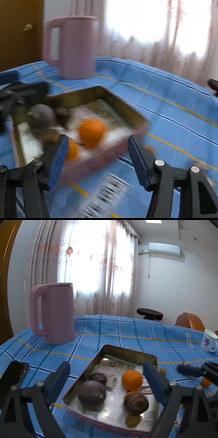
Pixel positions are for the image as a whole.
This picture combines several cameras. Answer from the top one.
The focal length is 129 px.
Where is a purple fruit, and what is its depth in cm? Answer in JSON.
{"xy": [43, 115], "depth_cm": 19.2}
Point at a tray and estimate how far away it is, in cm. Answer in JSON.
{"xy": [123, 104], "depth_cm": 24.0}
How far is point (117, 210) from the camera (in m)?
0.11
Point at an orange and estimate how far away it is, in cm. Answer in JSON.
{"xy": [92, 132], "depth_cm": 18.5}
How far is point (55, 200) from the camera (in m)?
0.12
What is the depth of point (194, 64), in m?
1.48
